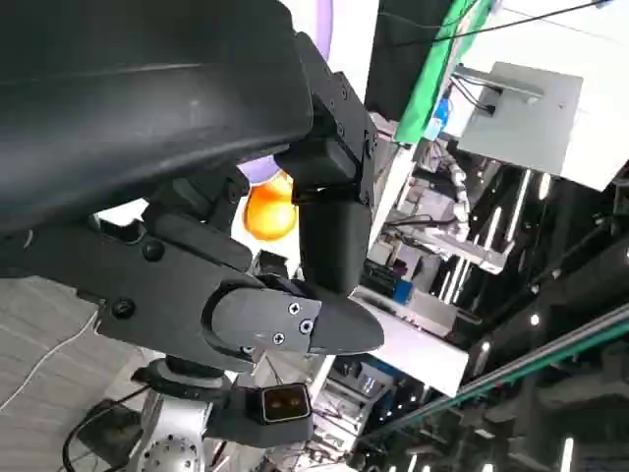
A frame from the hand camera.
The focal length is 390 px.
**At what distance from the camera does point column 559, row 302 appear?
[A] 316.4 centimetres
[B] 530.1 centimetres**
A

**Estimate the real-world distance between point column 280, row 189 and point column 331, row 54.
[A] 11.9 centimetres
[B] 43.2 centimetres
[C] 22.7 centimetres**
C

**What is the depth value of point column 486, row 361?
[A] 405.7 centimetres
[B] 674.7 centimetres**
A

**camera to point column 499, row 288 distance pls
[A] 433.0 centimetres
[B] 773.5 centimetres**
A

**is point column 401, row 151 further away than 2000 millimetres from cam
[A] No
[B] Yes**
A

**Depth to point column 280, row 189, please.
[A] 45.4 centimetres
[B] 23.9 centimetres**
A

